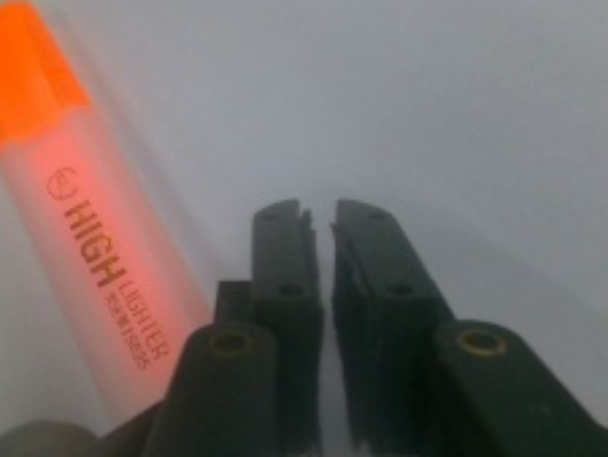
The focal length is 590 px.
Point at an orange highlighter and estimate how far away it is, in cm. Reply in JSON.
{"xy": [74, 206], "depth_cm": 11.9}
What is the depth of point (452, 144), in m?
0.132
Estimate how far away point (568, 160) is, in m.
0.128
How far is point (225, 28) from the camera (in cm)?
15.1
